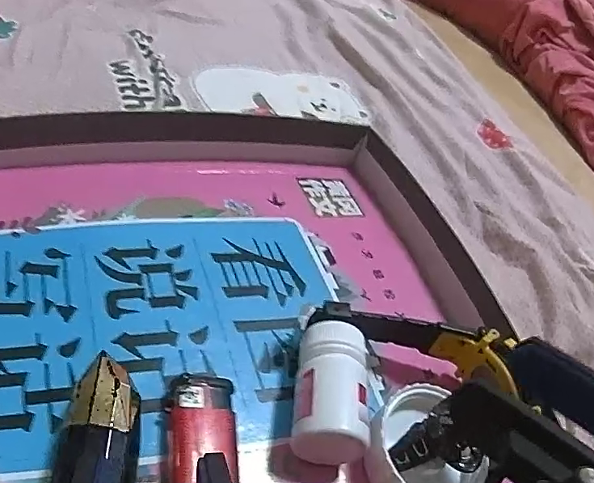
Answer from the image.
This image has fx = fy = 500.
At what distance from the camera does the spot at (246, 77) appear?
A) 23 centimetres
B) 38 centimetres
B
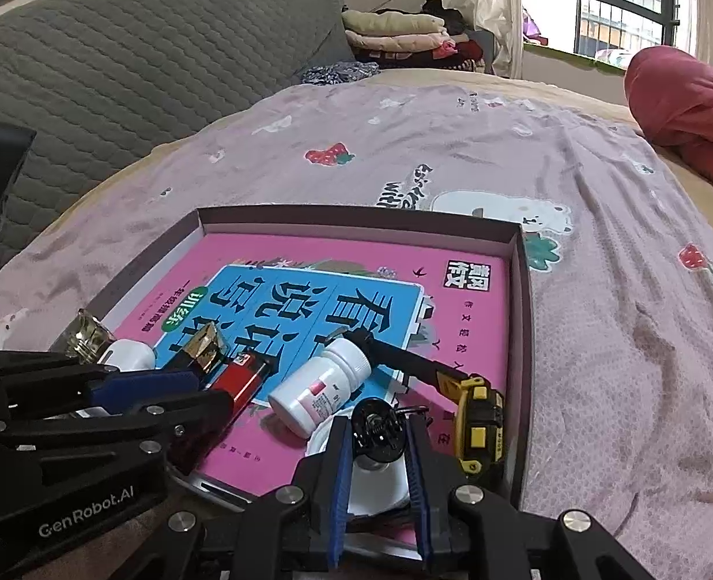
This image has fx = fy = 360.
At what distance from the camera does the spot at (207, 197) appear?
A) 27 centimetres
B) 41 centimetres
B
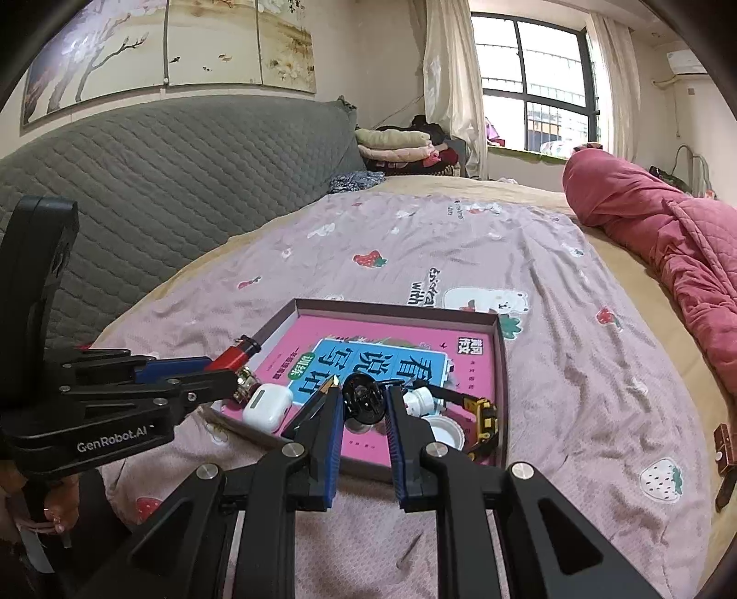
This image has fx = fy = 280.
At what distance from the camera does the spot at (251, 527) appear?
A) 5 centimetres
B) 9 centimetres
A
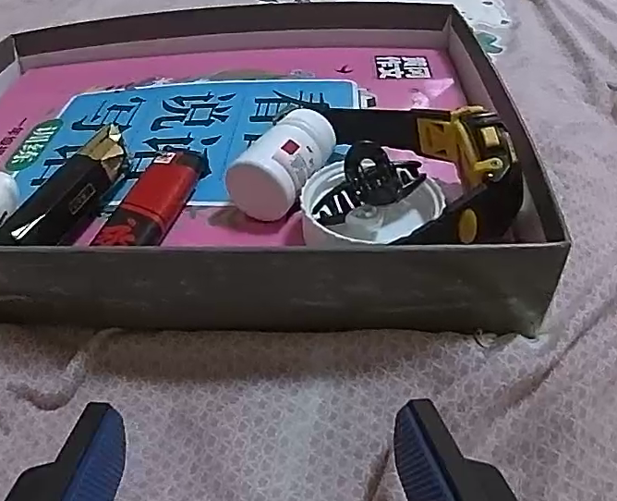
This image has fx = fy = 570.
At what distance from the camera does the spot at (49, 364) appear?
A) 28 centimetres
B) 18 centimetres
B
